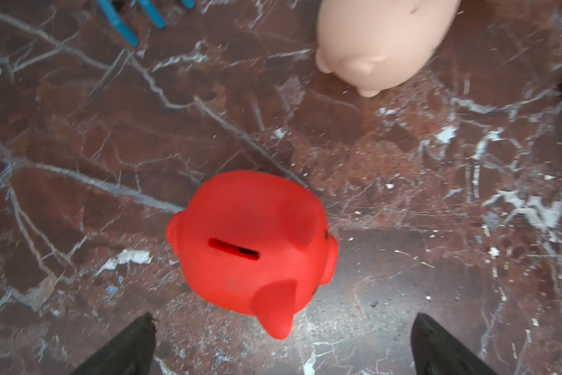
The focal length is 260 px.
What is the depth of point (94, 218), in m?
0.252
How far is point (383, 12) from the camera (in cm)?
17.0
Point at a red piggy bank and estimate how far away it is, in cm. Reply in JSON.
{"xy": [255, 247], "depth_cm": 15.7}
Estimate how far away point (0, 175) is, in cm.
24.9
